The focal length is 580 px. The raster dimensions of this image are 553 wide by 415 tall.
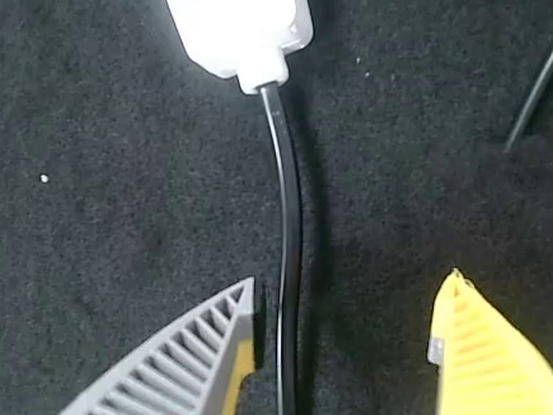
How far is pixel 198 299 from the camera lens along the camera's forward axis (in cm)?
14.9

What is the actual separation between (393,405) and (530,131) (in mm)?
68

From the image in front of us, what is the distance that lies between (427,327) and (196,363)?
5.6cm

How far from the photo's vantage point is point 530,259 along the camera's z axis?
124mm

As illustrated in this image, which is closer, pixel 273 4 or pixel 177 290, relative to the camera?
pixel 273 4

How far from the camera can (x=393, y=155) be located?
13.5cm

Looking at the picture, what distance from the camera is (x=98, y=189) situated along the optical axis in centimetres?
16.1

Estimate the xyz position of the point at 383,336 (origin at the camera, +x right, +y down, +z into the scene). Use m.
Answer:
(0.025, 0.030, 0.133)

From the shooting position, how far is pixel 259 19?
129 millimetres

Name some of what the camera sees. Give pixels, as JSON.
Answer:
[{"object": "black cord", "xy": [289, 288]}]

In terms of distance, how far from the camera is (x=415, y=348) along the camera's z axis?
13.1 cm

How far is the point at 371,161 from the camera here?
0.14 metres

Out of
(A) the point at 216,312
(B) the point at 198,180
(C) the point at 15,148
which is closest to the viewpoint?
(A) the point at 216,312

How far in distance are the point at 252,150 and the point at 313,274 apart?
0.04m

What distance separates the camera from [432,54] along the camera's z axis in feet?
0.44

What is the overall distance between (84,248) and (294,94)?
7.2cm

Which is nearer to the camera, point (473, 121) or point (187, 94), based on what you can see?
point (473, 121)

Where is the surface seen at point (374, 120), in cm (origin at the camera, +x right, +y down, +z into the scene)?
(2.3, -2.1, 13.7)
